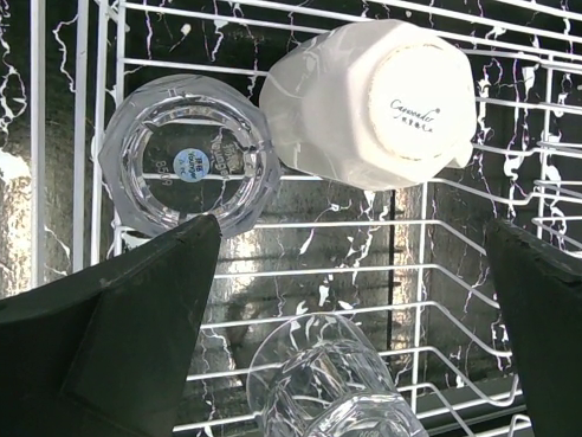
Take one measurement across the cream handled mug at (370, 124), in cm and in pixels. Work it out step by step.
True size ≈ 7.2 cm
Endpoints: (356, 22), (380, 190)
Size in pixels = √((380 − 356)² + (190 − 22)²) = 170 px
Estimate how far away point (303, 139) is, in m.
0.205
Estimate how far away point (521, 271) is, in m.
0.120
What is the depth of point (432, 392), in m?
0.352
